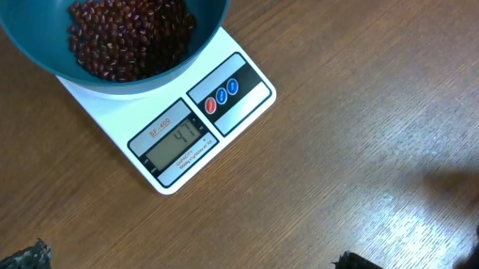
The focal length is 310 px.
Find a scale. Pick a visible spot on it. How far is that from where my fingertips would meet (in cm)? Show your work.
Where the fingertips would meet: pixel (194, 267), depth ≈ 9.5 cm
Scale: pixel (171, 128), depth ≈ 28.6 cm
Ahead = object depth - fingertip depth = 28.6 - 9.5 = 19.1 cm
Right of the fingertips ≈ -2.4 cm
Down from the fingertips ≈ -6.2 cm
Distance = sqrt(ahead^2 + right^2 + down^2) = sqrt(19.1^2 + (-2.4)^2 + (-6.2)^2) = 20.2 cm
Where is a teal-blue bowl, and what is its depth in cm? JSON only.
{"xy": [31, 8], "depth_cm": 24.0}
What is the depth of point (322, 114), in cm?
32.1
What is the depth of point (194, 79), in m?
0.29
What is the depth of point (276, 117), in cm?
31.6
